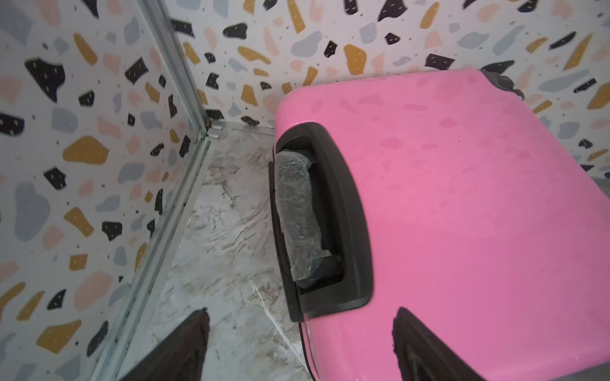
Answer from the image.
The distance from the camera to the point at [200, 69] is 47.4 centimetres.
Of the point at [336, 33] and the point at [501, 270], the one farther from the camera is the point at [336, 33].
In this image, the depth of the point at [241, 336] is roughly 36.0 centimetres.
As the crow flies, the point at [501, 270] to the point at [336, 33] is 40.8 centimetres.
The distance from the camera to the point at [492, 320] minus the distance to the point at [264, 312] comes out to -20.3 centimetres.
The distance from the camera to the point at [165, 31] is 40.6 centimetres.
